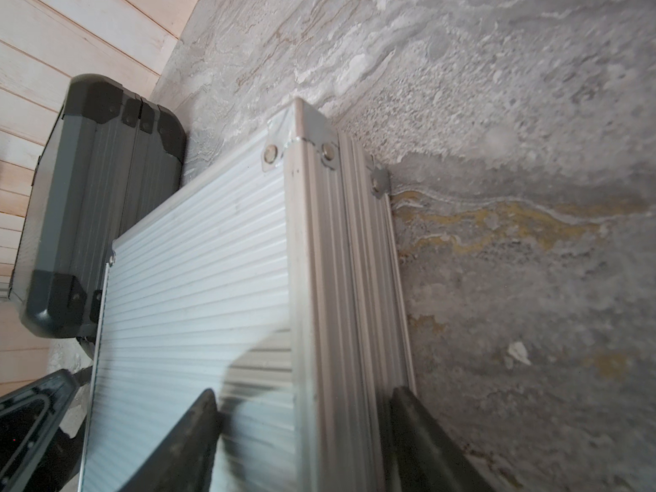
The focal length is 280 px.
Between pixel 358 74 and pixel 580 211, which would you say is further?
pixel 358 74

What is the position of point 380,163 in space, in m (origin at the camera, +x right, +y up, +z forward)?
(0.025, 0.037, 0.139)

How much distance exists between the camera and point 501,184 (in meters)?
0.113

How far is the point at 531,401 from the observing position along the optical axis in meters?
0.098

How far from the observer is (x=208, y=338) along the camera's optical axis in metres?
0.112

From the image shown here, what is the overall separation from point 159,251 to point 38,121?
1.643ft

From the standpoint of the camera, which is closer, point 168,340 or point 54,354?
point 168,340

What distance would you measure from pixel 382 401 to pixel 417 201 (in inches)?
3.15

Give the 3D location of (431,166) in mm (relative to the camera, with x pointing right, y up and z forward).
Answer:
(46, 33, 131)

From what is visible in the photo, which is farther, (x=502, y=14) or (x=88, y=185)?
(x=88, y=185)

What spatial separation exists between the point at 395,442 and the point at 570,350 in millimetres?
61

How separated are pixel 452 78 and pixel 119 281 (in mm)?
237

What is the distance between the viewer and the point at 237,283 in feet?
0.345

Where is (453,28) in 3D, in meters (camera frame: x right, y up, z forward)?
(0.057, 0.094, 0.135)

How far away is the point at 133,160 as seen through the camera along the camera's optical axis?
0.251 metres

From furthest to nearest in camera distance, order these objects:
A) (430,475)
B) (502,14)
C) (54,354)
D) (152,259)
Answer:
(54,354), (152,259), (502,14), (430,475)

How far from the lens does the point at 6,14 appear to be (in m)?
0.326

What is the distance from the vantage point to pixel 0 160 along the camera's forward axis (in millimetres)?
452

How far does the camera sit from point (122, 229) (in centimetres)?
24.2

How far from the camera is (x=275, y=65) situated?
8.65 inches

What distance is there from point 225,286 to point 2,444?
0.174 m

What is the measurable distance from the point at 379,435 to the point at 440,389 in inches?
1.52

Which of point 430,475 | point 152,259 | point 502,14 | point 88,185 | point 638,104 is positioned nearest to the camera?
point 430,475
